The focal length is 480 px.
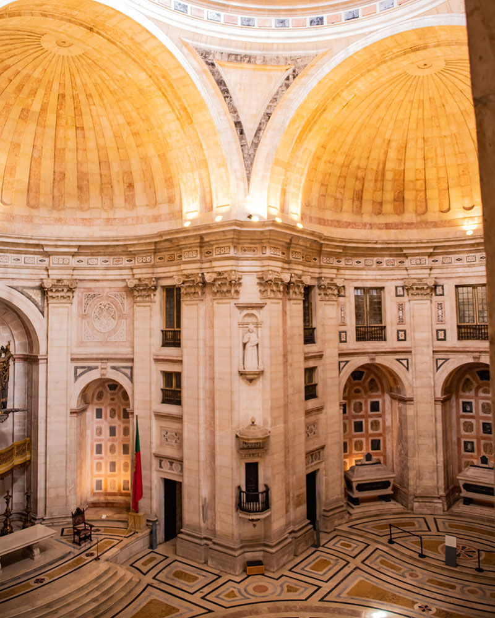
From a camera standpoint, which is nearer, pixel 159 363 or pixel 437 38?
pixel 437 38

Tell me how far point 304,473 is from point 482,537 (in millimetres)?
7920

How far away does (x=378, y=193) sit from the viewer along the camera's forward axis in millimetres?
23484

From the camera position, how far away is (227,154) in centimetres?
1847

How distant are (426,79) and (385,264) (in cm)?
813

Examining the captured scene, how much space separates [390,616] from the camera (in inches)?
576

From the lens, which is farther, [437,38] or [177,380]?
[177,380]

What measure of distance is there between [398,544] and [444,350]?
882 centimetres

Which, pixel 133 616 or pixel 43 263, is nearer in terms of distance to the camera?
pixel 133 616

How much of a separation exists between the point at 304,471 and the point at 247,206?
10840 mm

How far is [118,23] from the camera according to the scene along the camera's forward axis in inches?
641

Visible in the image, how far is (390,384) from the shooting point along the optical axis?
23859 millimetres

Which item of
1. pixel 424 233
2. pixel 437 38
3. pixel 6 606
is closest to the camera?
pixel 6 606

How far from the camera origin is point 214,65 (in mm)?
17828

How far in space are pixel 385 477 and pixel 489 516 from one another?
15.4 ft

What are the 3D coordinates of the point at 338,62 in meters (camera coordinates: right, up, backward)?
(3.39, 9.16, -17.84)

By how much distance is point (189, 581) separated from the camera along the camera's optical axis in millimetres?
16766

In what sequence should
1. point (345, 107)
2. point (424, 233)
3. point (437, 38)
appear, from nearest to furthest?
point (437, 38)
point (345, 107)
point (424, 233)

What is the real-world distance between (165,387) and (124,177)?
9451mm

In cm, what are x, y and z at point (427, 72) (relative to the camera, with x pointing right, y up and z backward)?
(728, 958, -1944)

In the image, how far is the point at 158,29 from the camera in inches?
656

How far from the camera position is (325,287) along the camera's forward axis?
21.6 m

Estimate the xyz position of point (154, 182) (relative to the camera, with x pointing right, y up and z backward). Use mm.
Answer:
(-4072, 5560, -21000)
